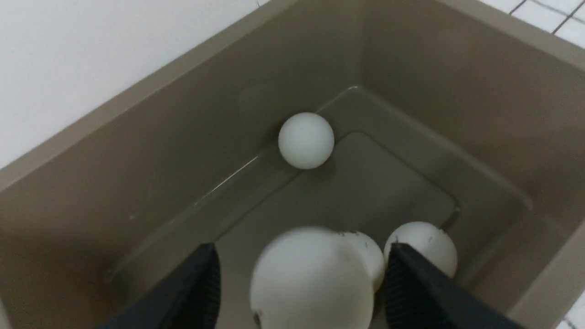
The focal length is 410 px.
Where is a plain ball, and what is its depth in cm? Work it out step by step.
Position in the image: (305, 136)
Edges: (306, 112), (306, 169)
Size in pixels = 169 - 112 = 57 px
Real size: about 4.2 cm
Depth = focal length * real size / size in pixels = 410 * 4.2 / 57 = 30.2 cm
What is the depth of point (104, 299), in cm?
25.4
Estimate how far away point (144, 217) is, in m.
0.266
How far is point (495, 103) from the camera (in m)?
0.264
